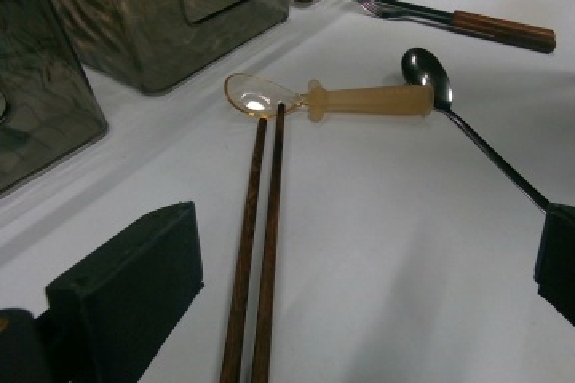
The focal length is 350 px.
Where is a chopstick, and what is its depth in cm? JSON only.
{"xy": [243, 267], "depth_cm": 14.7}
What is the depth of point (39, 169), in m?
0.16
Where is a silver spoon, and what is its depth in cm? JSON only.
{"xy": [420, 64], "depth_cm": 23.9}
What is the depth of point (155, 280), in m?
0.07
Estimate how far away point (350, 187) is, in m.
0.19
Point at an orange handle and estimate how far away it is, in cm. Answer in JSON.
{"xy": [532, 37], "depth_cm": 31.4}
